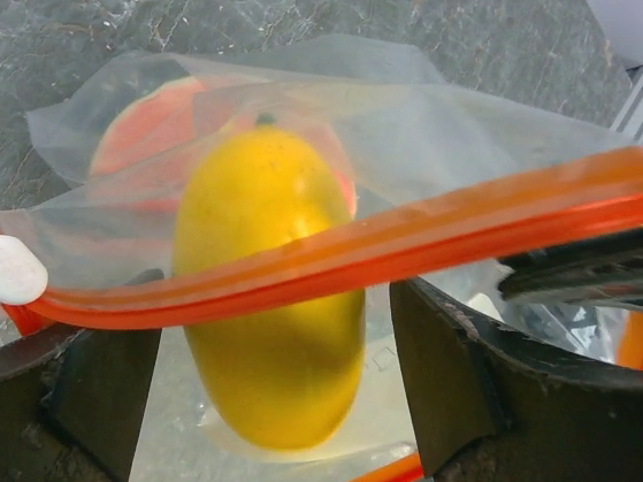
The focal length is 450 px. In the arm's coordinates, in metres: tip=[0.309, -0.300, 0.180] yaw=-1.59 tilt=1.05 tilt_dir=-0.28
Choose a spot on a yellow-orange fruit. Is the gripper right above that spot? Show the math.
Yellow-orange fruit: at (275, 374)
Going straight down, the gripper lands at: (274, 275)
Gap right in the image ≈ -0.009 m
Gap up in the image ≈ -0.027 m
Image right, in the arm's axes = (cos(yaw), sin(yaw)) = (cos(-1.59), sin(-1.59)) = (-0.019, -1.000)
Image up, in the arm's axes = (-sin(yaw), cos(yaw)) = (1.000, -0.019)
Move = gap right × image right + gap up × image up = -0.009 × (-0.019, -1.000) + (-0.027) × (1.000, -0.019) = (-0.027, 0.010) m
Target = tip + move = (0.309, -0.300) + (-0.027, 0.010) = (0.282, -0.290) m
Length of the move = √((-0.027)² + 0.010²) = 0.029 m
Lined up (within 0.02 m)? 0.029 ≥ 0.02, so no
